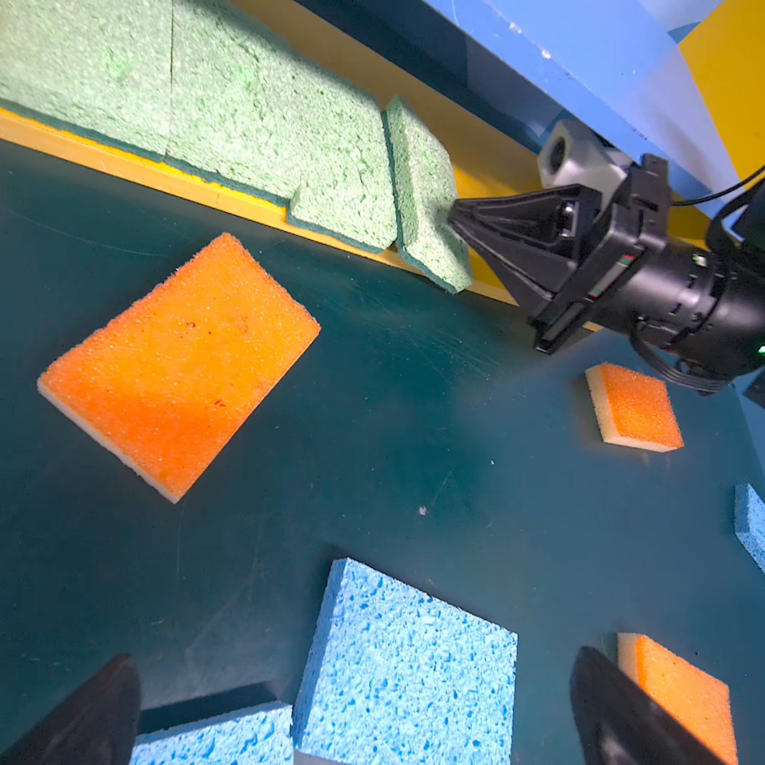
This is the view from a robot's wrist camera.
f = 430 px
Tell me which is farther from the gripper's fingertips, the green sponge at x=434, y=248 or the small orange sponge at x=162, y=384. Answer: the green sponge
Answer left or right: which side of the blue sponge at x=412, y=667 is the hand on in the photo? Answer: left
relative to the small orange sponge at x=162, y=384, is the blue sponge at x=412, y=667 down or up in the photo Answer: down
